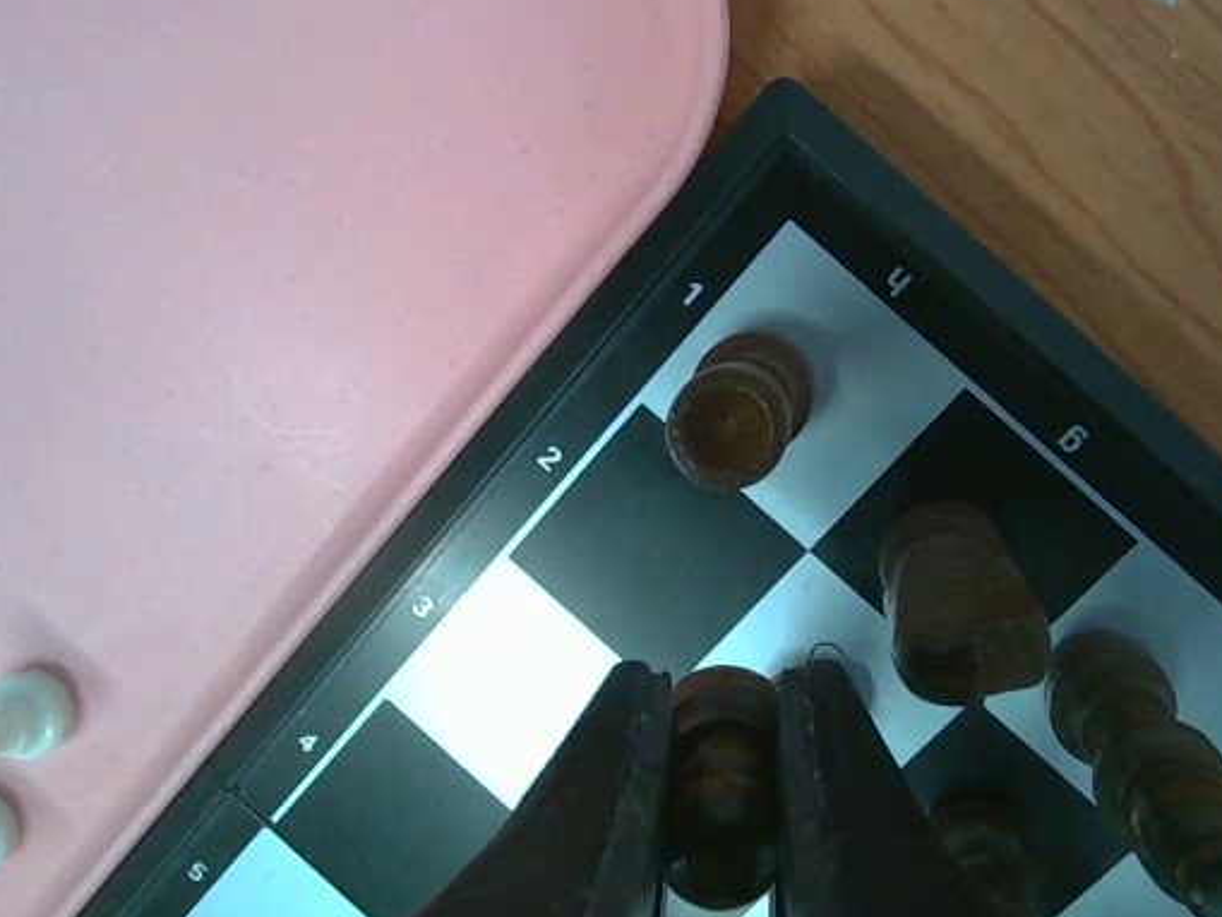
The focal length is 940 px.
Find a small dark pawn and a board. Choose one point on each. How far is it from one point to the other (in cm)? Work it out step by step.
Small dark pawn: pixel (721, 817), depth ≈ 8.4 cm
Board: pixel (560, 558), depth ≈ 13.9 cm
Gap across the image ≈ 2.7 cm
Depth gap = 13.9 - 8.4 = 5.5 cm
Total distance = √(gap across the image² + depth gap²) = √(2.7² + 5.5²) = 6.1 cm
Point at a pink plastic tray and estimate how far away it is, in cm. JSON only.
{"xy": [325, 94], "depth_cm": 14.8}
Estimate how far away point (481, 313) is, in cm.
14.9
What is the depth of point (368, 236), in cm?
15.0
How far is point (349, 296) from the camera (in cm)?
15.2
